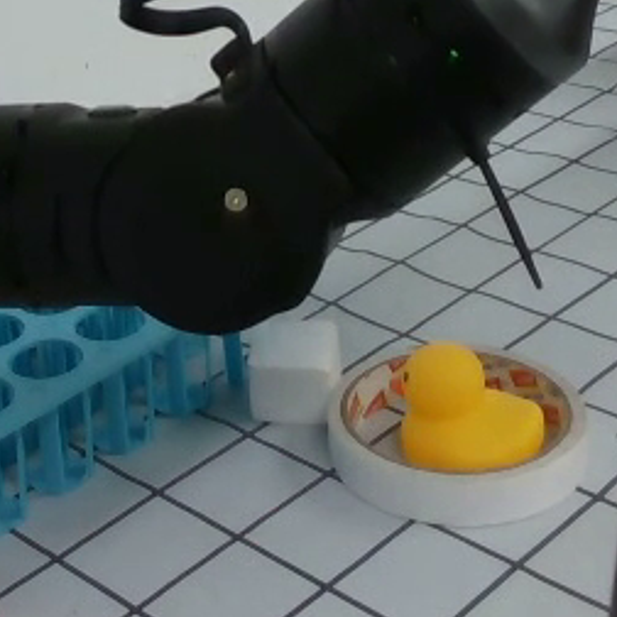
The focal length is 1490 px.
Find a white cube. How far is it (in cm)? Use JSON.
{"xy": [295, 356], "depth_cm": 56.8}
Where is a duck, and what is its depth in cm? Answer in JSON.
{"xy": [463, 424], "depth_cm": 52.1}
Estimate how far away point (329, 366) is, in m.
0.56
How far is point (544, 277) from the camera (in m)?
0.67
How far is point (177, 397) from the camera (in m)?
0.58
